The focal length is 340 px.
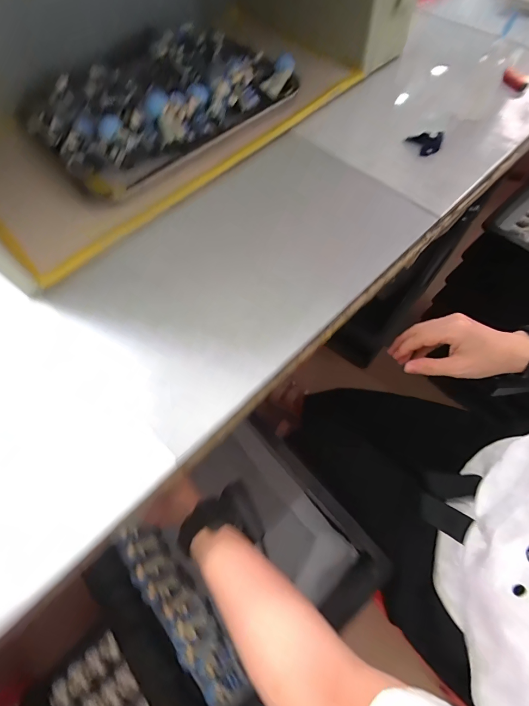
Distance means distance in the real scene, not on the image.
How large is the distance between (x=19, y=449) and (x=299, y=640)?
1.043 feet

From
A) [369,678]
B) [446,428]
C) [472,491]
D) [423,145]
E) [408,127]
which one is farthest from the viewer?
[446,428]

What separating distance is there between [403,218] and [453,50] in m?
0.50

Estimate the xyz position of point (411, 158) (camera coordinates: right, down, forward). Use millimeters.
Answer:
(196, -260, 452)

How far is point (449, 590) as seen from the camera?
37.6 cm

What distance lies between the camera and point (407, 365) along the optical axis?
0.40 metres

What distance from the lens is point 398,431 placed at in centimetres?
67.3

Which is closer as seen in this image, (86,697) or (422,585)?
(422,585)

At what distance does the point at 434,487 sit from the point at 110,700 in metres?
0.74

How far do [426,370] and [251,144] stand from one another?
391mm

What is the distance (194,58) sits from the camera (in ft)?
1.52

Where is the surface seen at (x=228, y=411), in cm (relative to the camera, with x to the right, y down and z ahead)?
(-3.5, 5.6, 32.4)

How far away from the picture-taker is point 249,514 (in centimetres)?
39.6

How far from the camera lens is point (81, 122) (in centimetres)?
42.4

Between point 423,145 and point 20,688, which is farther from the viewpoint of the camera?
point 20,688

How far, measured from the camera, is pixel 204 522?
0.38 meters

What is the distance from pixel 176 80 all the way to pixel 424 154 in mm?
349

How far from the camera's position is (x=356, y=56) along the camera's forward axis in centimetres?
59.6

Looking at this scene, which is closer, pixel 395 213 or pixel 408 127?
pixel 395 213

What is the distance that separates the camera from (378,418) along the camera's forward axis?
0.69 meters

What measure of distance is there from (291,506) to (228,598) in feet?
0.82

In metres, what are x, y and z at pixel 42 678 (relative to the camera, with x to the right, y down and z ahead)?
(-0.449, 0.658, 0.684)

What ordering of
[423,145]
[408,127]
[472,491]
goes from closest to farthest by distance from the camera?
[472,491] → [423,145] → [408,127]
